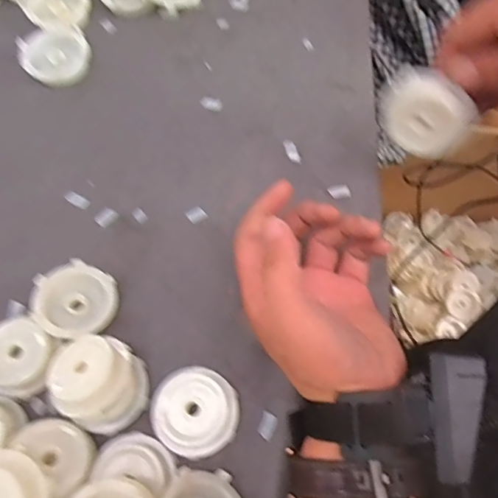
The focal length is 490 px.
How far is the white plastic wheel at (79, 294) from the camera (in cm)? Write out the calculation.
Edge pixels: (29, 300), (119, 300)
Actual size ≈ 6.3 cm
Size in pixels = 119 - 29 = 90 px
Depth = focal length * actual size / size in pixels = 490 * 6.3 / 90 = 34.3 cm
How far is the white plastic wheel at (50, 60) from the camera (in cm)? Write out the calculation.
Edge pixels: (17, 55), (91, 55)
Actual size ≈ 6.6 cm
Size in pixels = 91 - 17 = 74 px
Depth = focal length * actual size / size in pixels = 490 * 6.6 / 74 = 43.7 cm
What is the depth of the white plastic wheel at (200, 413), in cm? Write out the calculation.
Edge pixels: (195, 366), (195, 460)
Actual size ≈ 6.1 cm
Size in pixels = 460 - 366 = 94 px
Depth = focal length * actual size / size in pixels = 490 * 6.1 / 94 = 31.8 cm
